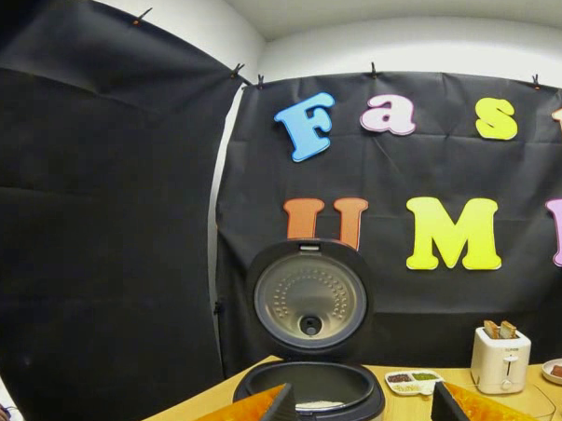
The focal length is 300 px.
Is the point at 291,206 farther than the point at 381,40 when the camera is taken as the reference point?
No

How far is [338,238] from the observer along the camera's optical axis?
3.527 ft

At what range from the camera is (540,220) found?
2.576ft

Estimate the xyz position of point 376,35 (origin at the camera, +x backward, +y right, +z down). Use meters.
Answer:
(-1.767, 0.543, -1.499)

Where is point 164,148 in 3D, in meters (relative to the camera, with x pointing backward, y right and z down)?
(-1.086, -0.469, -0.283)

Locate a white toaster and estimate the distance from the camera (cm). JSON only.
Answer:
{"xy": [500, 359], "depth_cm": 45.6}

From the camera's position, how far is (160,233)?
1.05 meters

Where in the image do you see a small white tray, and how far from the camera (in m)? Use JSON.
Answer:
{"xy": [413, 381], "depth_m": 0.603}

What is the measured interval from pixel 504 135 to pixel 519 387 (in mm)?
1072

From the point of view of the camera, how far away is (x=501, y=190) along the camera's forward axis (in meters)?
0.90

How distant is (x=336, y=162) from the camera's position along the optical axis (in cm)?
116.9

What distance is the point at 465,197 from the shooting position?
3.100 feet

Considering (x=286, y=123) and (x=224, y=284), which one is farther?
(x=286, y=123)

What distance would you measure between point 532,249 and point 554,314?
0.977 ft

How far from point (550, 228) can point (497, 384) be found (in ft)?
2.33

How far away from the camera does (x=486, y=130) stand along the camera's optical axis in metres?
0.97

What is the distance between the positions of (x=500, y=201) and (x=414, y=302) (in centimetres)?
54.8

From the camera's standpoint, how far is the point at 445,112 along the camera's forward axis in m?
1.05

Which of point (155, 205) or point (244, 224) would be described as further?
point (244, 224)
